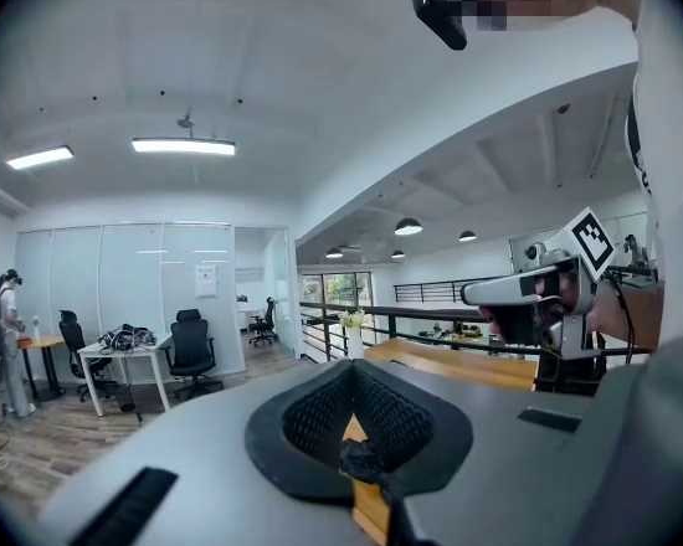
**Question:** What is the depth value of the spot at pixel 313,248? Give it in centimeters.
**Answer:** ~655.8 centimeters

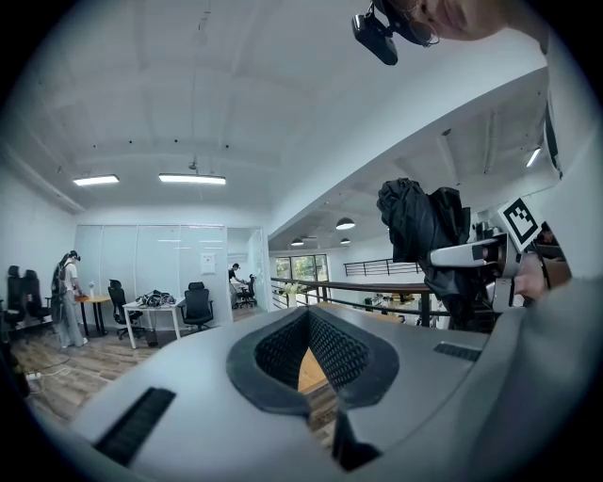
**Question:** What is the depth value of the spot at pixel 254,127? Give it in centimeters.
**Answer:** ~219.0 centimeters

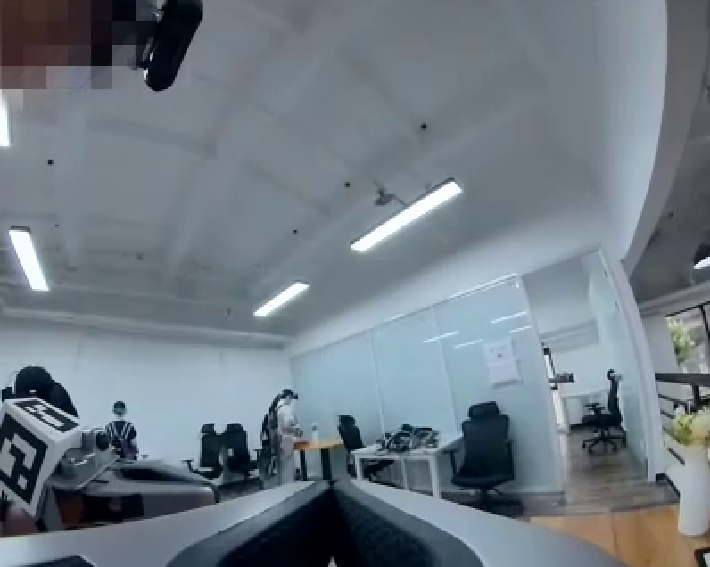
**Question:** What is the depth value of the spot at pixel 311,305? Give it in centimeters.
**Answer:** ~529.3 centimeters

